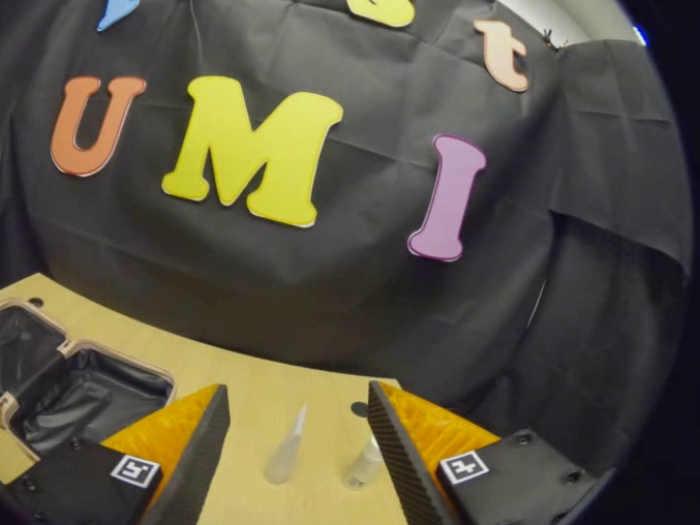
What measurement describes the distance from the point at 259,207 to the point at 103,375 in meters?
0.529

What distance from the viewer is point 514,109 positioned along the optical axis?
72.6 centimetres

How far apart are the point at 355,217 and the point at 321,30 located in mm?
522

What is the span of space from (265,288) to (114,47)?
2.834 ft

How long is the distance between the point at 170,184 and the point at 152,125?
0.594 ft

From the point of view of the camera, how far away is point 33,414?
30.5 centimetres

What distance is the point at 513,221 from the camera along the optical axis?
2.752 feet

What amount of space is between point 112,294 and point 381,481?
2.747ft

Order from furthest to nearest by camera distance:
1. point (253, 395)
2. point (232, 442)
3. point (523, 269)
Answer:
1. point (523, 269)
2. point (253, 395)
3. point (232, 442)

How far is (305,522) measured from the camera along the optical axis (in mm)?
353

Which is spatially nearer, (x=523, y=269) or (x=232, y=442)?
(x=232, y=442)

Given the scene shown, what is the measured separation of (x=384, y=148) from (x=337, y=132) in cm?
10.8

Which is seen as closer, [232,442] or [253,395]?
[232,442]

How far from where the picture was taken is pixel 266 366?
0.782m

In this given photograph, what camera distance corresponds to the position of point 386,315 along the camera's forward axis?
0.833 meters

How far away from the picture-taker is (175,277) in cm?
75.5

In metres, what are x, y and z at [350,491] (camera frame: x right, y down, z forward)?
(0.023, 0.433, 0.447)

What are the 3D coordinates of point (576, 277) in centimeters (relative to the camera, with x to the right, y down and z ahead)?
(68.0, 4.4, 84.1)

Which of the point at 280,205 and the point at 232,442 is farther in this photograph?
the point at 280,205

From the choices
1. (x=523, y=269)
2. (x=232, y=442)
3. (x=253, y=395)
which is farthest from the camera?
(x=523, y=269)

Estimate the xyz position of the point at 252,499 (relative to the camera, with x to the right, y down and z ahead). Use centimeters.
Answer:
(-12.3, 40.4, 37.2)

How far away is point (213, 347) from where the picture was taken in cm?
79.1

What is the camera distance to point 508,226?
0.837 meters
